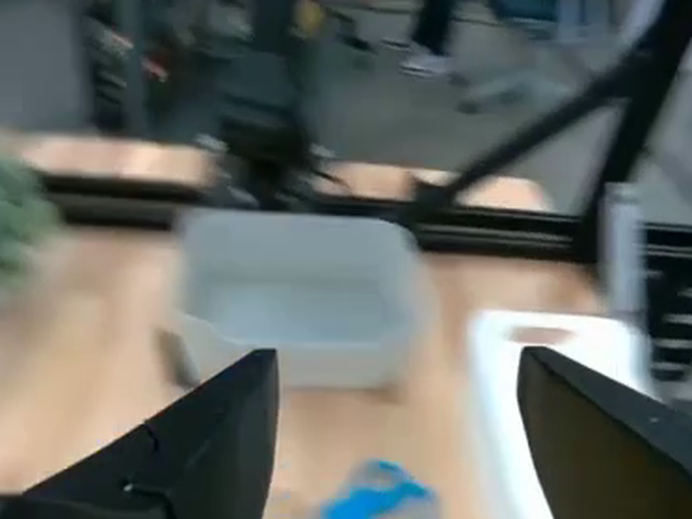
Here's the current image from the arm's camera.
Which is farther out, the spot at pixel (430, 133) or the spot at pixel (15, 404)? Answer: The spot at pixel (430, 133), by depth.
The spot at pixel (79, 233) and the spot at pixel (510, 129): which one is nearer to the camera? Answer: The spot at pixel (79, 233) is closer.
the depth at the spot at pixel (73, 181) in inches? Answer: Approximately 26.0 inches.
In this picture, how far from the camera is the spot at pixel (544, 246) in inches? Answer: 26.7 inches from the camera.
Looking at this photo, what's the depth of the spot at pixel (536, 292) in inches? Answer: That's 24.9 inches.
what is distance between the spot at pixel (15, 404) and the spot at pixel (510, 129)
I need it in inches. Answer: I'd say 113.6 inches.
